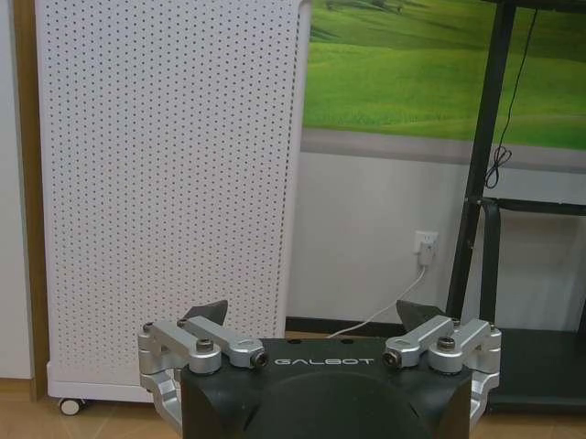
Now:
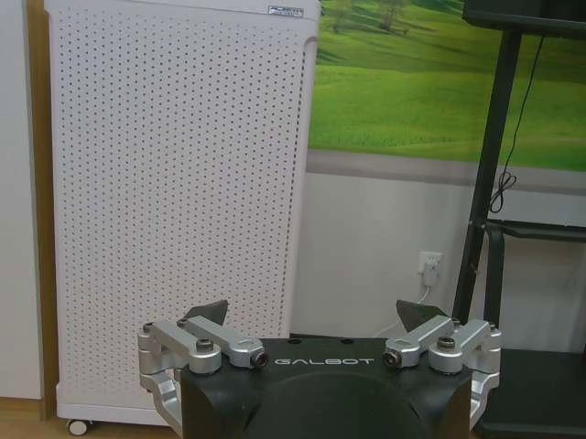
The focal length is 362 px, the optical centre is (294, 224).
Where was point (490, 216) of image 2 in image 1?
[485, 192]
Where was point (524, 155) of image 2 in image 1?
[518, 133]
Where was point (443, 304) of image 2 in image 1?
[439, 283]
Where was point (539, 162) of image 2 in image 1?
[533, 140]
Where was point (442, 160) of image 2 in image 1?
[437, 138]
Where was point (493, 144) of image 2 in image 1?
[487, 120]
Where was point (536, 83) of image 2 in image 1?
[529, 60]
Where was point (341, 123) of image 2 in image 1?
[336, 101]
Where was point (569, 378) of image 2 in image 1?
[565, 353]
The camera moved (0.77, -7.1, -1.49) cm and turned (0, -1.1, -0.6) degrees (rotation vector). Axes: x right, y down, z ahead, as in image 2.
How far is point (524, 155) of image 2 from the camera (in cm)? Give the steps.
In image 1: (518, 133)
Lens distortion: small
Corrected for the turn = (518, 133) rotated by (0, 1.1, 0.6) degrees = (529, 134)
Shift in y = 134 - 155 = -21 px
Pixels from centre = 134 - 224 = -90 px
Depth = (focal length * move down - pixels from centre * move ahead) / shift = (362 * (-7.1) - (-90) * (-1.49)) / (-21) = (-2570.2 - 134.1) / (-21) = -2704.3 / (-21) = 128.8 cm
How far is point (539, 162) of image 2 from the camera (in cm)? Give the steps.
In image 1: (533, 140)
Lens distortion: small
Corrected for the turn = (533, 140) rotated by (0, 1.1, 0.6) degrees = (544, 141)
Shift in y = 141 - 162 = -21 px
Pixels from centre = 141 - 224 = -83 px
Depth = (focal length * move down - pixels from centre * move ahead) / shift = (362 * (-7.1) - (-83) * (-1.49)) / (-21) = (-2570.2 - 123.67) / (-21) = -2693.87 / (-21) = 128.3 cm
